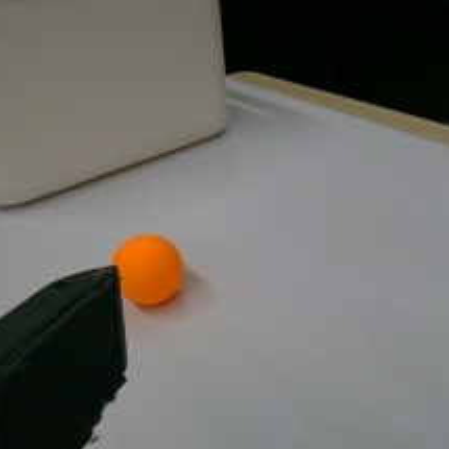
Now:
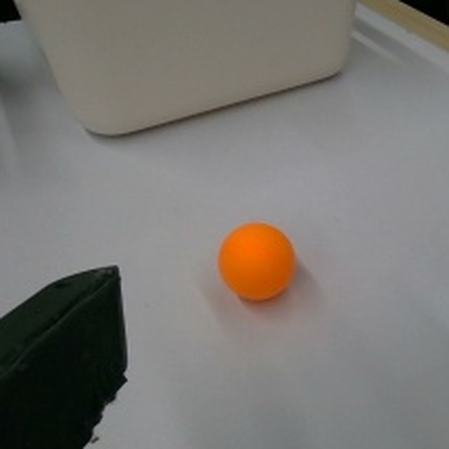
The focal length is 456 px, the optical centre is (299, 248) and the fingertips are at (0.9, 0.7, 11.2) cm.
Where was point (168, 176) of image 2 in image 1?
[66, 229]
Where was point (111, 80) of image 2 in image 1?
[1, 150]
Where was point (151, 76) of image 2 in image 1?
[40, 144]
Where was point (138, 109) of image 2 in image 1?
[32, 177]
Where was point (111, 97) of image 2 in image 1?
[3, 166]
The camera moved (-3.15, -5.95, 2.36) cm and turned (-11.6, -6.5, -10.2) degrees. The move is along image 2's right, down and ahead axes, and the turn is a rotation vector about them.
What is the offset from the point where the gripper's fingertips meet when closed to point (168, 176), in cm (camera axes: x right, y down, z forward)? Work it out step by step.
Same point in image 1: (66, 229)
Lens distortion: small
With the camera's turn undone = (66, 229) rotated by (11.6, 6.5, 10.2) degrees = (135, 102)
Parallax in y = 102 - 176 = -74 px
Pixels from centre = 102 - 248 = -146 px
Depth = (focal length * move down - pixels from centre * move ahead) / parallax = (456 * (-5.95) - (-146) * 2.36) / (-74) = (-2713.2 - (-344.56)) / (-74) = -2368.64 / (-74) = 32.0 cm
Right of the camera = (x - centre x) * depth / focal length = (168 - 299) * 32.0 / 456 = -9.2 cm
Down from the camera = (y - centre y) * depth / focal length = (176 - 248) * 32.0 / 456 = -5.1 cm
From the fingertips = (right, down, depth) - fingertips = (-9.2, -5.1, 32.0) - (0.9, 0.7, 11.2) = (-10.1, -5.8, 20.8) cm
Between the fingers? no
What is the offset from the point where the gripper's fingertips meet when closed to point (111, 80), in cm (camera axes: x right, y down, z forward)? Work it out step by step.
Same point in image 1: (1, 150)
Lens distortion: small
With the camera's turn undone = (1, 150) rotated by (11.6, 6.5, 10.2) degrees = (81, 9)
Parallax in y = 9 - 80 = -71 px
Pixels from centre = 9 - 248 = -239 px
Depth = (focal length * move down - pixels from centre * move ahead) / parallax = (456 * (-5.95) - (-239) * 2.36) / (-71) = (-2713.2 - (-564.04)) / (-71) = -2149.16 / (-71) = 30.3 cm
Right of the camera ≈ -12.6 cm
Down from the camera ≈ -11.3 cm
From the fingertips = (right, down, depth) - fingertips = (-12.6, -11.3, 30.3) - (0.9, 0.7, 11.2) = (-13.5, -12.0, 19.1) cm
Between the fingers? no
